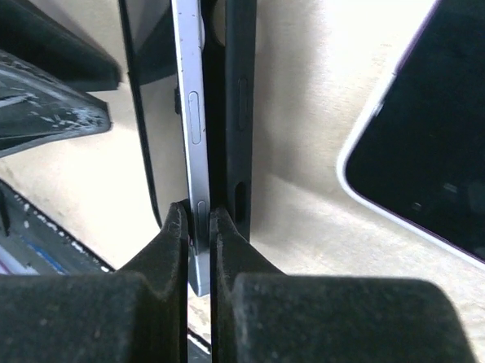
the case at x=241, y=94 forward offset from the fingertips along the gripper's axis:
0.3 in
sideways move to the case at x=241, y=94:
right: 0.5 in
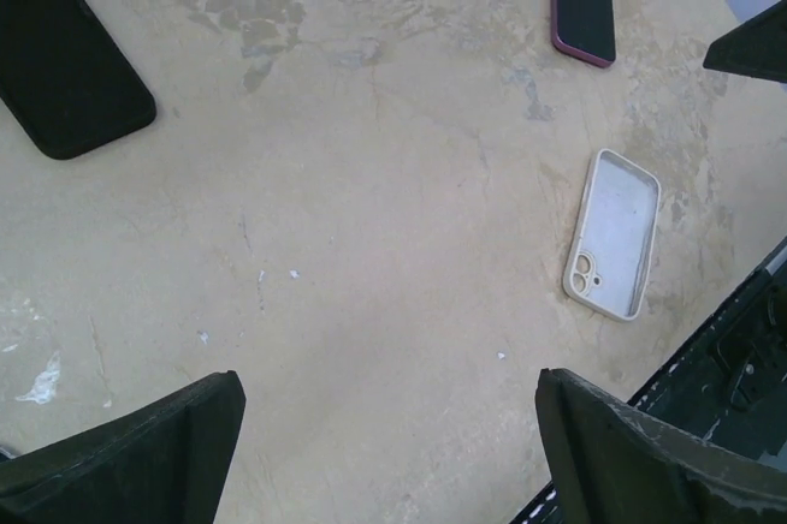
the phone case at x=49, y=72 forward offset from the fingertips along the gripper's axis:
9.4 in
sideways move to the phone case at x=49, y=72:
left: 8.8 in
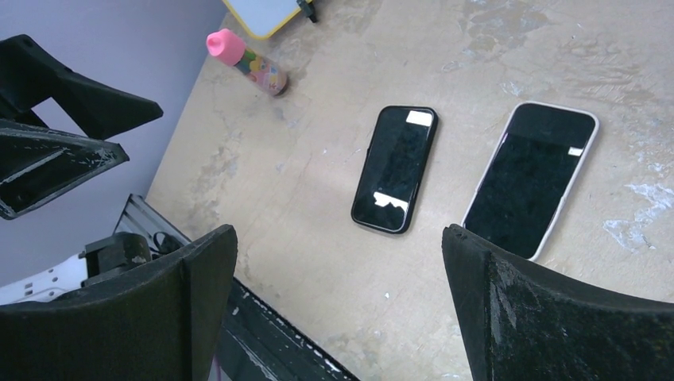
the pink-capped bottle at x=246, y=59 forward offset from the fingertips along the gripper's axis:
14.7 in
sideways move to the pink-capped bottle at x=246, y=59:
left: 5.3 in
